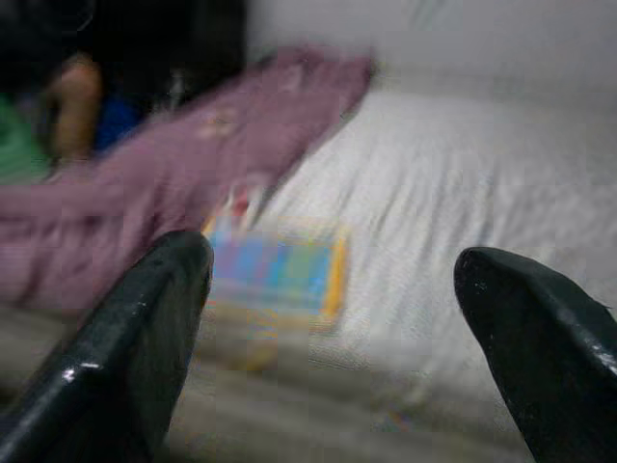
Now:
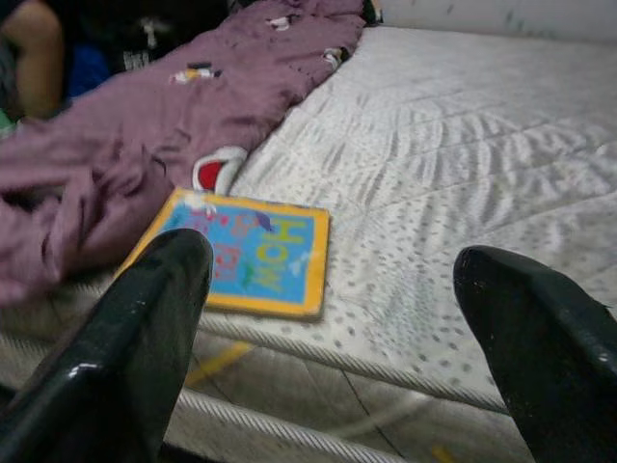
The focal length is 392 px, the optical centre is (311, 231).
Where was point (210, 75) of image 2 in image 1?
[233, 130]
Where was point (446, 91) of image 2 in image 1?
[444, 144]
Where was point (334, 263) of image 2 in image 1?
[347, 285]
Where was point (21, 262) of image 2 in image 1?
[85, 276]
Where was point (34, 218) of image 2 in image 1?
[90, 243]
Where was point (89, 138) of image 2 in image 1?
[137, 178]
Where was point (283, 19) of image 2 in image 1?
[296, 84]
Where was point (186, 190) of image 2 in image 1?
[217, 223]
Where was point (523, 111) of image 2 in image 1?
[513, 161]
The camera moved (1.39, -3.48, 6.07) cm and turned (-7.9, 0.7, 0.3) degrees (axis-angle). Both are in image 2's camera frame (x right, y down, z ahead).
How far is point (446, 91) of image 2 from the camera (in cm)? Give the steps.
In image 1: (444, 144)
Lens distortion: small
Corrected for the turn = (444, 144) rotated by (7.9, -0.7, -0.3) degrees = (443, 85)
Disparity in y = 85 - 91 = -6 px, too small to triangulate
Depth by eye ≈ 82.0 cm
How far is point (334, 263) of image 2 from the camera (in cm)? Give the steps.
In image 1: (347, 285)
Lens distortion: small
Corrected for the turn = (347, 285) rotated by (7.9, -0.7, -0.3) degrees = (342, 230)
Disparity in y = 230 - 263 = -33 px
Pixels from centre = 230 - 231 = -1 px
Depth = (focal length * move down - pixels from centre * move ahead) / disparity = (392 * (-3.48) - (-1) * 6.07) / (-33) = (-1364.16 - (-6.07)) / (-33) = -1358.09 / (-33) = 41.2 cm
